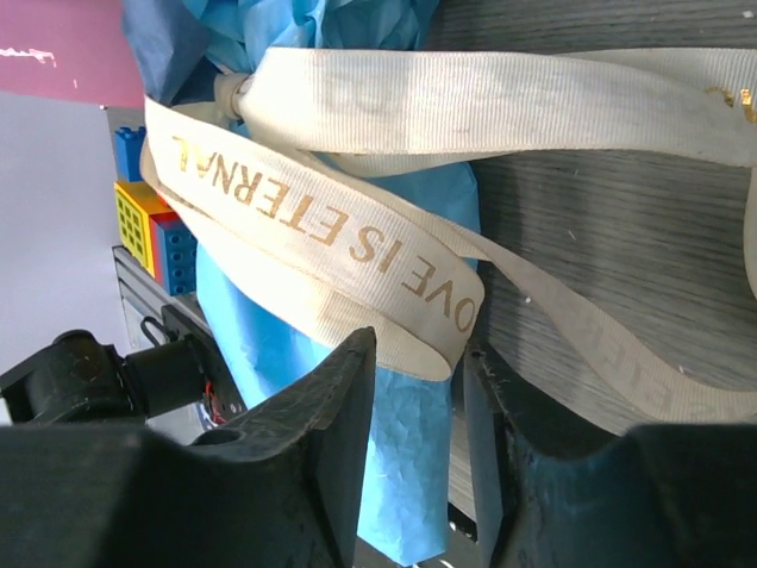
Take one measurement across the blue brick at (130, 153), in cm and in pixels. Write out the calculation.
Physical size: about 4.7 cm
Edges: (130, 128), (130, 181)
Apparent size = 181 - 128 = 53 px
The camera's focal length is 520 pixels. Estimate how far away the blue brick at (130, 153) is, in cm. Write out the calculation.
Depth = focal length * physical size / apparent size = 520 * 4.7 / 53 = 46.1 cm
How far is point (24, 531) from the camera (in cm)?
3.1
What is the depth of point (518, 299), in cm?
20.8
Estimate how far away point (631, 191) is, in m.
0.164
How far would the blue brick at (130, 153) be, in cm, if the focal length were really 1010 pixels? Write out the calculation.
Depth = focal length * physical size / apparent size = 1010 * 4.7 / 53 = 89.6 cm
